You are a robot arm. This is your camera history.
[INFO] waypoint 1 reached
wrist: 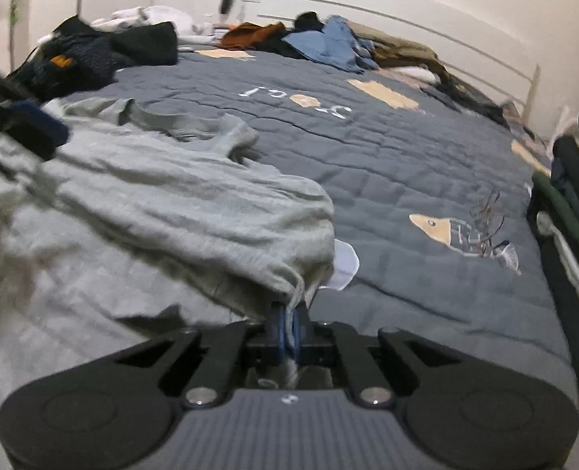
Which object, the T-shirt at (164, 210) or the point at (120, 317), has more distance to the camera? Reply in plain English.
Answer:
The T-shirt at (164, 210), by depth.
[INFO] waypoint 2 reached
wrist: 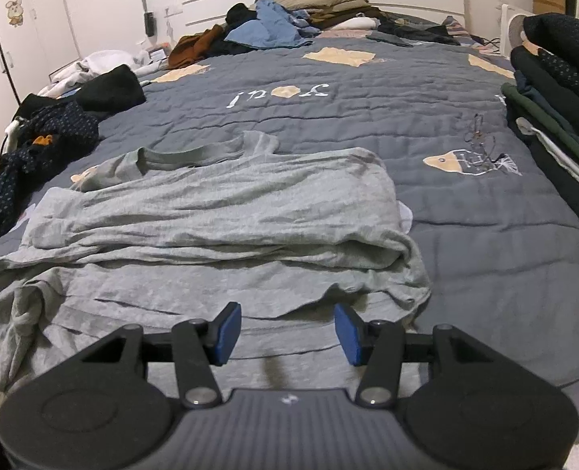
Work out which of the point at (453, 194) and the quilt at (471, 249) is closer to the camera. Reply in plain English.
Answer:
I'd say the quilt at (471, 249).
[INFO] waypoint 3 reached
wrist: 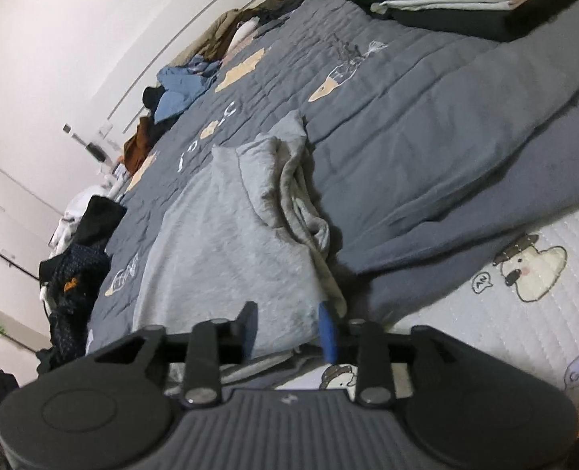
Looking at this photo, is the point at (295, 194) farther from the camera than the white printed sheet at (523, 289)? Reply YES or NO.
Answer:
YES
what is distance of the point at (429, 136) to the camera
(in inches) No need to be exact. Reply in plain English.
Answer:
The depth is 8 in.
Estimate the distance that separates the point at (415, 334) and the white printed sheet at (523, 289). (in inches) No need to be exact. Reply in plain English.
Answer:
I get 5 in.
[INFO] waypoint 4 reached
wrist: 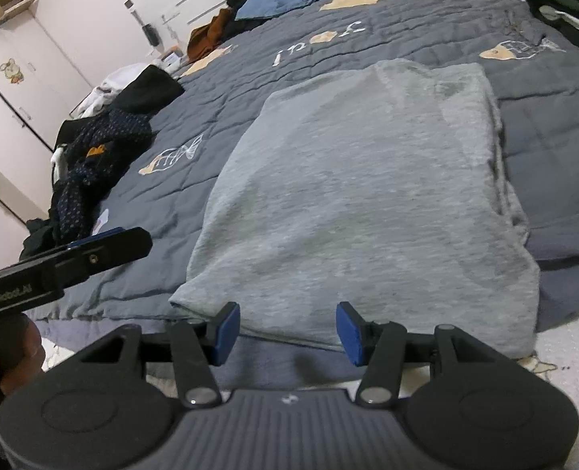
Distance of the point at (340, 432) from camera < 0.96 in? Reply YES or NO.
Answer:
NO
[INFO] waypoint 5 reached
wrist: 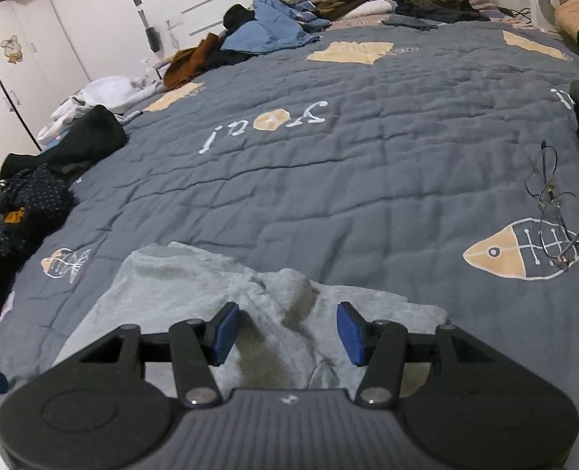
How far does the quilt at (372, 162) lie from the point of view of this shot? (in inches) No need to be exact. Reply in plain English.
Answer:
The camera is 11 in from the quilt at (372, 162).
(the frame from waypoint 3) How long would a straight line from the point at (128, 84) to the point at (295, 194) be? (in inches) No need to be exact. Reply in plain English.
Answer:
I'd say 77 in.
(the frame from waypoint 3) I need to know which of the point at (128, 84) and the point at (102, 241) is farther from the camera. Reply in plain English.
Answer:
My answer is the point at (128, 84).
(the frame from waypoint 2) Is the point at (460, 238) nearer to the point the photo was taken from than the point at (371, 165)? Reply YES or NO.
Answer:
YES
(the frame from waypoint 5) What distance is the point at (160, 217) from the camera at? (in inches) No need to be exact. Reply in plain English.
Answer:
About 13 in from the camera.
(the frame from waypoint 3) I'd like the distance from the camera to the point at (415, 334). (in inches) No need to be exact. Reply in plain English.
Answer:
Looks like 3 in.
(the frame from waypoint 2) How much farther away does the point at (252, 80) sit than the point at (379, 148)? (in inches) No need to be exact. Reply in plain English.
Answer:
The point at (252, 80) is 11 in farther back.
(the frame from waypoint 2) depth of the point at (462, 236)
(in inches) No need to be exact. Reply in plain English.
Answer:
The camera is 9 in from the point at (462, 236).
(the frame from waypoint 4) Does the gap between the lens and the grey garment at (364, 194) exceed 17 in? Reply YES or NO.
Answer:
NO
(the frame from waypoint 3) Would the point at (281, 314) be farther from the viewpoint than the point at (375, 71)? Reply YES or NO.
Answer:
NO
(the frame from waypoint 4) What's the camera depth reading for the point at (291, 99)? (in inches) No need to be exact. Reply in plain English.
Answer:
Its depth is about 13 in.
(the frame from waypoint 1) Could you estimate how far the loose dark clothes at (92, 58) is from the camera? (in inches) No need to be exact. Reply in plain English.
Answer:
About 16 in.
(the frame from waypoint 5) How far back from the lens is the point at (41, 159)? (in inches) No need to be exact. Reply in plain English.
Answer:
About 19 in from the camera.
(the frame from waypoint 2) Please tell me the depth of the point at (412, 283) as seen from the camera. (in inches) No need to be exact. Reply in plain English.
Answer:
The camera is 8 in from the point at (412, 283).
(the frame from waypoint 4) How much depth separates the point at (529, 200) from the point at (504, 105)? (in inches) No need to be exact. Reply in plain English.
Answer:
Depth difference is 2 in.
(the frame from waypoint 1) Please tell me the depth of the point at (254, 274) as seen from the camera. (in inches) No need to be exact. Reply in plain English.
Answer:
About 6 in.
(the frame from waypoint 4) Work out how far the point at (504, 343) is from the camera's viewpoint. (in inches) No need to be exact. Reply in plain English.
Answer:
Close to 5 in.
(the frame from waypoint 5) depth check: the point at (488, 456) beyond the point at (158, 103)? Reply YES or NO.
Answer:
NO
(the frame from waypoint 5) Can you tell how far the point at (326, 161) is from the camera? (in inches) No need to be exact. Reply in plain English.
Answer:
The point at (326, 161) sits about 12 in away.
